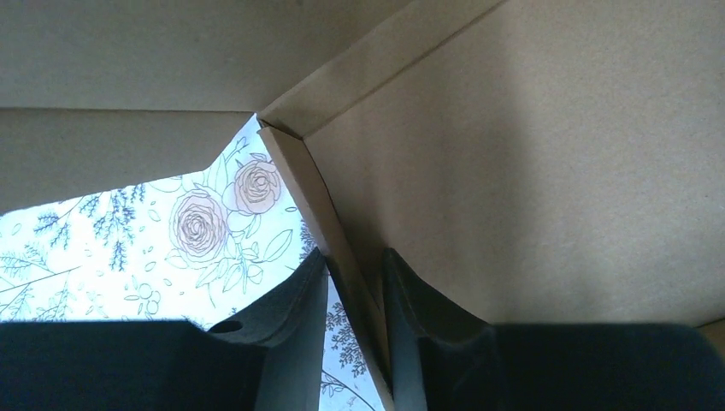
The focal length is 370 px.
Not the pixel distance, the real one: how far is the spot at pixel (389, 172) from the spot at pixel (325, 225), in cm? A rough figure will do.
3 centimeters.
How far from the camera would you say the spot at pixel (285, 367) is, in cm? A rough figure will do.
6 centimeters.
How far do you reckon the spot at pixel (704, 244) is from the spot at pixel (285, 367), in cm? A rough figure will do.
14 centimeters.
